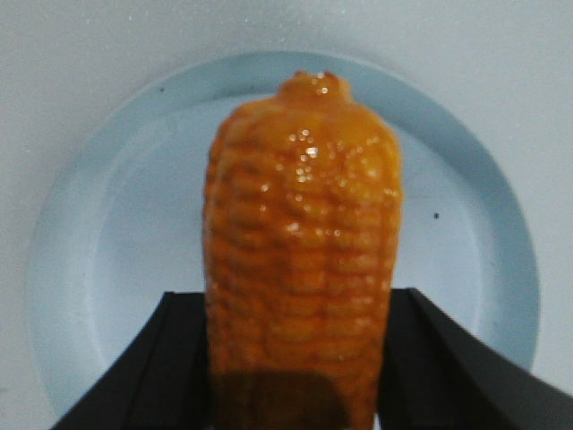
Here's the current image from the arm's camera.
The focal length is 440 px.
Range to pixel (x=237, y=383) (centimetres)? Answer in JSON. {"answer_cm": 8.6}
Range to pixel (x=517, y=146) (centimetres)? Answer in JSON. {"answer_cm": 17.3}
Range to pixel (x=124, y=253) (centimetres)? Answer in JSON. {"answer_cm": 17.2}
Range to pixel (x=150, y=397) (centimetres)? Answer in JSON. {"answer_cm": 7.6}
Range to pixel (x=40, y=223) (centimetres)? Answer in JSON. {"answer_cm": 17.2}
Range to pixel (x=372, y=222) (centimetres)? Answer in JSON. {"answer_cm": 8.3}
